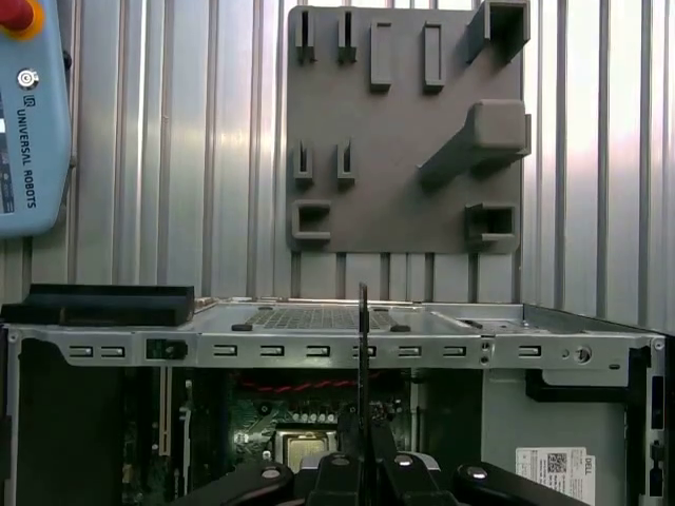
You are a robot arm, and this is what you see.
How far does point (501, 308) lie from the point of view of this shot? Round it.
36 cm
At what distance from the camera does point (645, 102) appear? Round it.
38 cm
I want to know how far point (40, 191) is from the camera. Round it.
33 cm
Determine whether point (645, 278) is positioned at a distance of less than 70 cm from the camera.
yes
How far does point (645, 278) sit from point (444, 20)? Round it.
30 cm
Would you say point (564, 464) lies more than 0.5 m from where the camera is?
no
